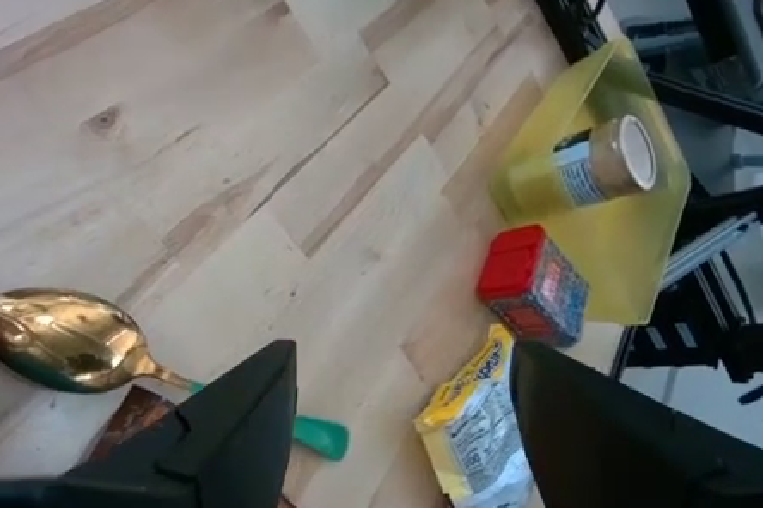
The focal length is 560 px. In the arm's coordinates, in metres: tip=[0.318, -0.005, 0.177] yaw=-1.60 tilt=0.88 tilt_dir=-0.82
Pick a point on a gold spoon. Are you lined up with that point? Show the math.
Gold spoon: pixel (62, 344)
Where the gripper would land if lowered straight down: (120, 378)
Gap right in the picture ≈ -0.023 m
Gap up in the picture ≈ 0.014 m
Picture right, in the arm's axes = (cos(yaw), sin(yaw)) = (cos(-1.60), sin(-1.60)) = (-0.029, -1.000)
Picture up, in the arm's axes = (-sin(yaw), cos(yaw)) = (1.000, -0.029)
Move = gap right * picture right + gap up * picture up = -0.023 * (-0.029, -1.000) + 0.014 * (1.000, -0.029) = (0.015, 0.023) m
Goal = tip + move = (0.318, -0.005) + (0.015, 0.023) = (0.333, 0.018) m
Length of the move = sqrt(0.015^2 + 0.023^2) = 0.027 m
Lined up (within 0.02 m)? 0.027 >= 0.02, so no
